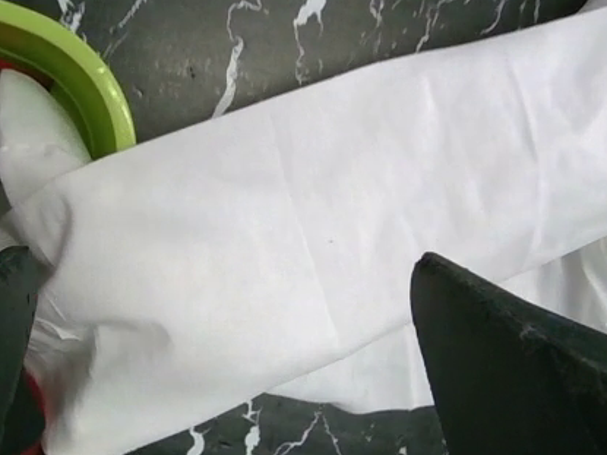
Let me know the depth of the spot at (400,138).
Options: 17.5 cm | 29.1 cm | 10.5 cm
29.1 cm

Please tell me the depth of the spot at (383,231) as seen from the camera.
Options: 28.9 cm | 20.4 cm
28.9 cm

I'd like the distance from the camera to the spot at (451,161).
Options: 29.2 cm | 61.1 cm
29.2 cm

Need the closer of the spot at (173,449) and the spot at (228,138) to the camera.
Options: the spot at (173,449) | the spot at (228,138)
the spot at (228,138)

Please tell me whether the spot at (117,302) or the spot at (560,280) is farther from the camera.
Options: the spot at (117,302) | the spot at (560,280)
the spot at (560,280)

